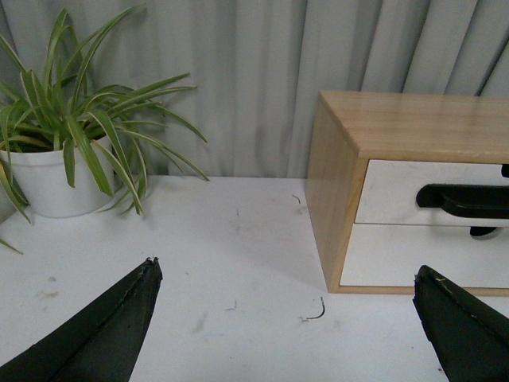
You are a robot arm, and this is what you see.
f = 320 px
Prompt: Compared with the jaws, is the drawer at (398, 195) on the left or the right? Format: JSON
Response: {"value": "right"}

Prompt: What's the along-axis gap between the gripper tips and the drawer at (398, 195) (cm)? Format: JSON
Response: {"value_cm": 22.0}

